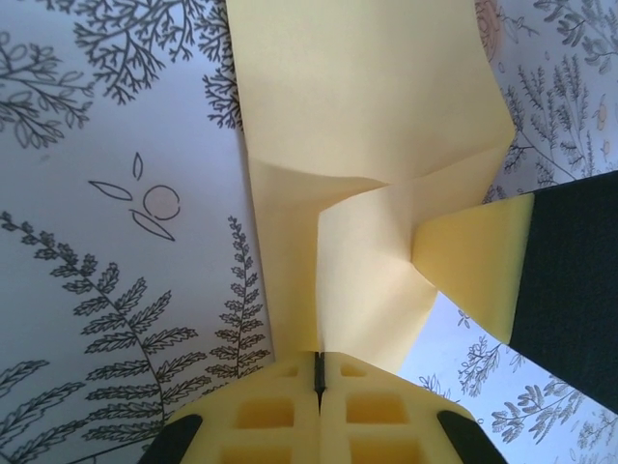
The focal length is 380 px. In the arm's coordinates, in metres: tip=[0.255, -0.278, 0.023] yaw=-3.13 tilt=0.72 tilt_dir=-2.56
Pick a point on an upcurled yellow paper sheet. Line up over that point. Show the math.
Upcurled yellow paper sheet: pixel (379, 128)
Going straight down, the gripper lands at: (300, 358)
Error right in the image ≈ 0.029 m
Error up in the image ≈ 0.064 m
Image right, in the arm's axes = (cos(yaw), sin(yaw)) = (cos(-3.13), sin(-3.13)) = (-1.000, -0.012)
Image up, in the arm's axes = (-sin(yaw), cos(yaw)) = (0.012, -1.000)
Move = error right × image right + error up × image up = 0.029 × (-1.000, -0.012) + 0.064 × (0.012, -1.000) = (-0.028, -0.064) m
Target = tip + move = (0.255, -0.278) + (-0.028, -0.064) = (0.227, -0.342) m
Length of the move = √((-0.028)² + (-0.064)²) = 0.070 m
Lined up to begin with (within 0.02 m)? 0.070 ≥ 0.02, so no
